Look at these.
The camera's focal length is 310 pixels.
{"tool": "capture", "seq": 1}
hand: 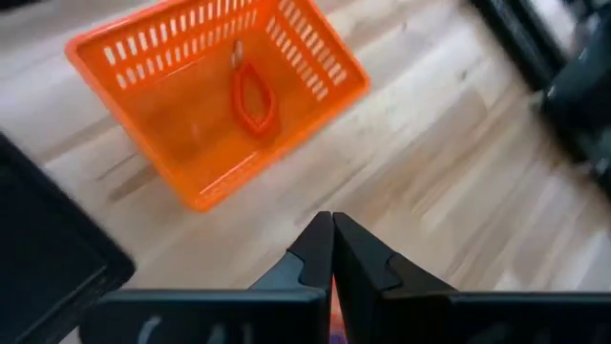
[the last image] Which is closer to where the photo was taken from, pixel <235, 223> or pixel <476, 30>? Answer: pixel <235, 223>
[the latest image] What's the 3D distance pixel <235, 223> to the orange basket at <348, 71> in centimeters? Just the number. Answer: 14.0
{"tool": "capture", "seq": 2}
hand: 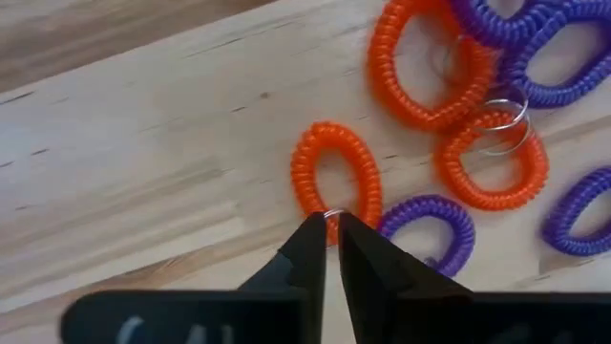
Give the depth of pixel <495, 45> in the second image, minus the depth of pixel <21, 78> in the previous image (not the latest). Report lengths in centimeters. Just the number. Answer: -8.9
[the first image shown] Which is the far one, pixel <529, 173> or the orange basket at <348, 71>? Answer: pixel <529, 173>
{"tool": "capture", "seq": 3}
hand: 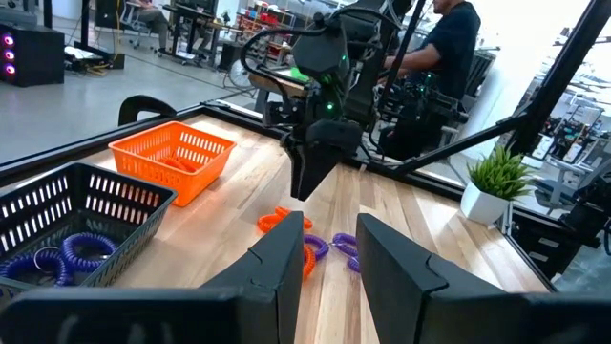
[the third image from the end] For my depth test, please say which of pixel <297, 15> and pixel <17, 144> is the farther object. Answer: pixel <297, 15>
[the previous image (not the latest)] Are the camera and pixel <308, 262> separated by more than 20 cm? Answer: nope
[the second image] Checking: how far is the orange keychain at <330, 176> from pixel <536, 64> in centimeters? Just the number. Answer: 9.8
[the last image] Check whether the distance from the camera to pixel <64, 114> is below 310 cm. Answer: yep
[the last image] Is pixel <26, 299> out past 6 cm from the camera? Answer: nope
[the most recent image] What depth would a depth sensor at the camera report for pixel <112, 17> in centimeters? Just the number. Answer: 363.8
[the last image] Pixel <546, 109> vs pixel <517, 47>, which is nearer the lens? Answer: pixel <546, 109>
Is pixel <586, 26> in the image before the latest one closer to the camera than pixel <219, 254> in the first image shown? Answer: yep
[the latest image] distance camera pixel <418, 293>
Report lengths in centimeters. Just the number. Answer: 6.2
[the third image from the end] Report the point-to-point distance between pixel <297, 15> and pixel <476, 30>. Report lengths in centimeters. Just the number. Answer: 27.1
